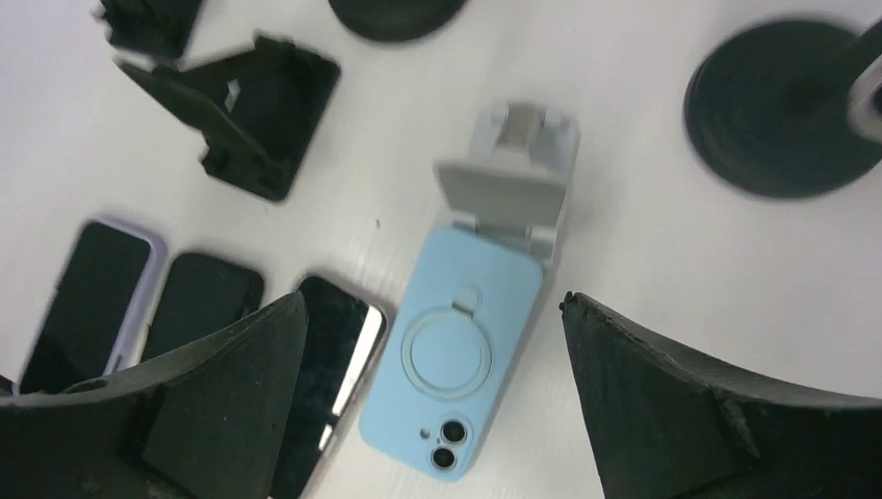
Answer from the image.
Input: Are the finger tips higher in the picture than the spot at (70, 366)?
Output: Yes.
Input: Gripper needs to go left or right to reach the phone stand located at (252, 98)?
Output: To bring the tool in line with the phone stand located at (252, 98), nudge it left.
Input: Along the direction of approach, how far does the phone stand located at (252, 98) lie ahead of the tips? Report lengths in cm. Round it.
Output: In the pointing direction, the distance still to close between the jaws and the phone stand located at (252, 98) is 22 cm.
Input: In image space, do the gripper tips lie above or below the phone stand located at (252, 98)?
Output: The gripper tips appear below the phone stand located at (252, 98) in the photo.
